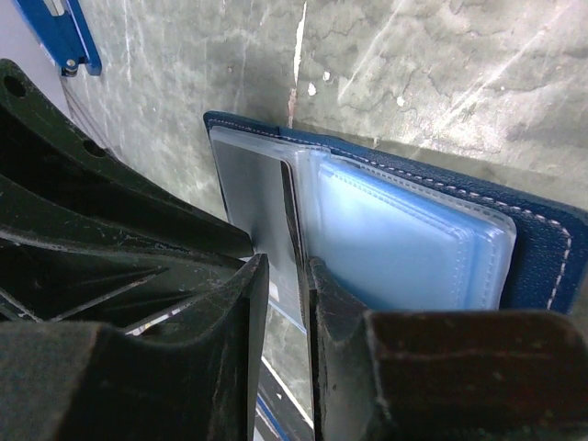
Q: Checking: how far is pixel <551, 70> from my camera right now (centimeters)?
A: Looks like 6.7 cm.
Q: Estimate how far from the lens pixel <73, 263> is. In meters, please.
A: It's about 0.129 m away.
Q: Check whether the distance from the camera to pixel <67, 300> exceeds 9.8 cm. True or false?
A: true
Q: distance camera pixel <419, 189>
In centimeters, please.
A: It's about 9.3 cm away.
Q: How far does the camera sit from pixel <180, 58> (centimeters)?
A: 19.2 cm from the camera.
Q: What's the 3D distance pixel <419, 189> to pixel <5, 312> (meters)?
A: Roughly 0.144 m in a straight line.
